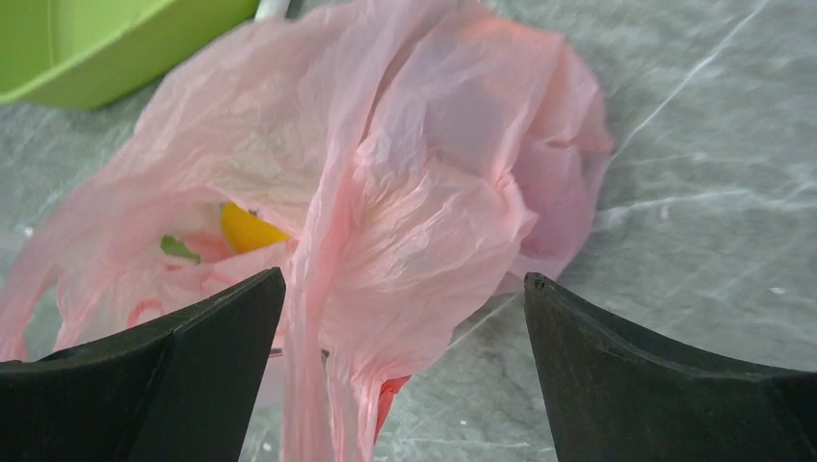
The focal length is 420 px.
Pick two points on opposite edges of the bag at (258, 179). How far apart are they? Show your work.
True size ≈ 23.3 cm
Opposite edges: (155, 93), (450, 340)
Size in pixels = √((450 − 155)² + (340 − 93)²) = 385 px
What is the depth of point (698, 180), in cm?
27.7
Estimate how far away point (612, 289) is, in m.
0.284
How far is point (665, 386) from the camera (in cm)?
6.5
